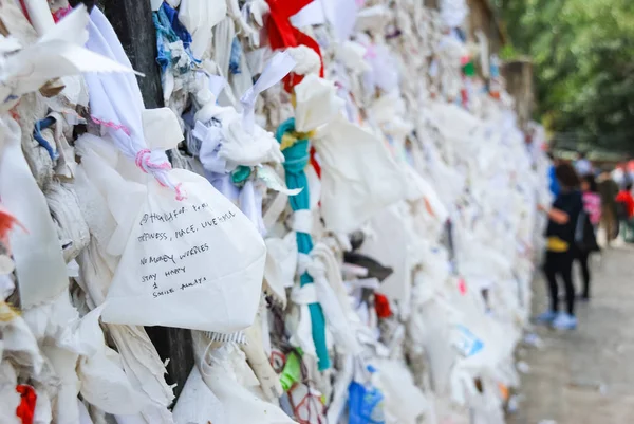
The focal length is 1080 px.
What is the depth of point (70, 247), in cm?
87.6
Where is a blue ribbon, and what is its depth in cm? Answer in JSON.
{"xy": [304, 239], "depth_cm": 121.9}
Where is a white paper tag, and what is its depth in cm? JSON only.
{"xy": [189, 262], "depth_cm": 90.9}
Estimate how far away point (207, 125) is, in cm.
101.8
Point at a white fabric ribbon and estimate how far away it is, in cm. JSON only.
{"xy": [263, 85], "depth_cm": 102.0}
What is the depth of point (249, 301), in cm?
92.1
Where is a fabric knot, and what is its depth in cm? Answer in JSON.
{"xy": [159, 169], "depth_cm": 90.9}
